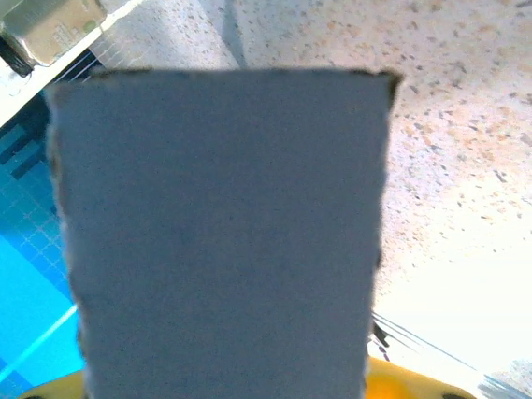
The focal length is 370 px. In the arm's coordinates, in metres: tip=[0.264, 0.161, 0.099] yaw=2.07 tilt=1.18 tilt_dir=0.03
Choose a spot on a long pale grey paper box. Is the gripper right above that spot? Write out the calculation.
Long pale grey paper box: pixel (219, 192)
Going straight down, the gripper lands at: (485, 121)
Offset right in the picture ≈ -0.025 m
Offset up in the picture ≈ 0.051 m (as if seen from straight overhead; perspective puts the point's pixel below the landing spot)
Picture right, in the arm's axes = (cos(yaw), sin(yaw)) = (cos(2.07), sin(2.07)) = (-0.479, 0.878)
Picture up, in the arm's axes = (-sin(yaw), cos(yaw)) = (-0.878, -0.479)
Move = offset right × picture right + offset up × picture up = -0.025 × (-0.479, 0.878) + 0.051 × (-0.878, -0.479) = (-0.033, -0.046) m
Target = tip + move = (0.264, 0.161) + (-0.033, -0.046) = (0.231, 0.115) m
Length of the move = √((-0.033)² + (-0.046)²) = 0.057 m
Lined up (within 0.02 m)? 0.057 ≥ 0.02, so no
